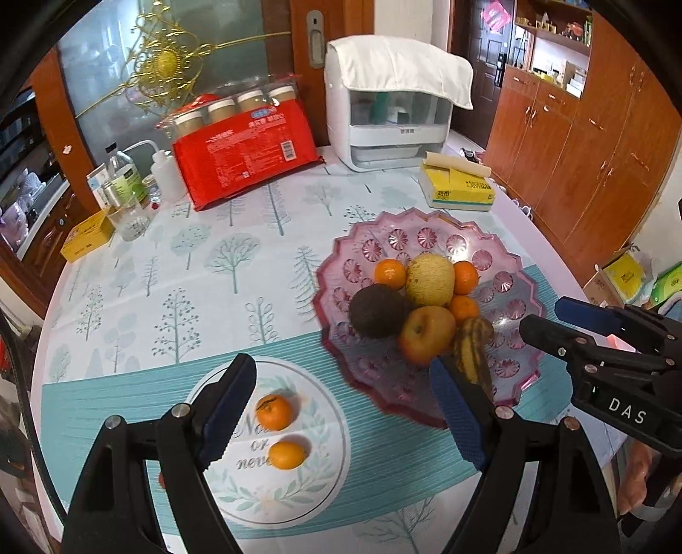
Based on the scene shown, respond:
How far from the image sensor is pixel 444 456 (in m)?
0.223

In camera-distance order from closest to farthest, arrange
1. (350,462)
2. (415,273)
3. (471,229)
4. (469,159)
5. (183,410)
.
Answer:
(183,410) < (350,462) < (415,273) < (471,229) < (469,159)

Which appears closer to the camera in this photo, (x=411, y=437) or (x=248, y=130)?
(x=411, y=437)

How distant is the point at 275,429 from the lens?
0.764 ft

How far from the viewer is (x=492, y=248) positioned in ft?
1.034

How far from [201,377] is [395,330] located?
0.239m

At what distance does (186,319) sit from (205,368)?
0.281 feet

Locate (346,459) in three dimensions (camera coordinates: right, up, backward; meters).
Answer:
(0.007, -0.176, -0.229)

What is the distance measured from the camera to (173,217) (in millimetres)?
469

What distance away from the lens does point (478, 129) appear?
7.207 ft

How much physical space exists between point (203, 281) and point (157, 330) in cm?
10.6

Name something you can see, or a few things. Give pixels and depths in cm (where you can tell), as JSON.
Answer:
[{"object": "cloth", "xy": [398, 67], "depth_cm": 33.3}, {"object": "pink glass fruit tray", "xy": [503, 273]}, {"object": "apple", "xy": [426, 333], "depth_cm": 24.2}, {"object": "white plate", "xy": [316, 486], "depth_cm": 21.2}, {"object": "yellow melon", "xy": [429, 279], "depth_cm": 27.8}, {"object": "yellow tissue box", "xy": [458, 188], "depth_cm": 41.6}]

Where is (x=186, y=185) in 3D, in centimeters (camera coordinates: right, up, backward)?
(-30.1, 20.4, -42.3)

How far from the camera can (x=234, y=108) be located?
1.297ft

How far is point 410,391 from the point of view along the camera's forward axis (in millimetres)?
227

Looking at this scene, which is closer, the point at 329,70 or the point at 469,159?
the point at 329,70

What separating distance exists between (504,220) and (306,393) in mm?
479

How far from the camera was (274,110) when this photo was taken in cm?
42.0
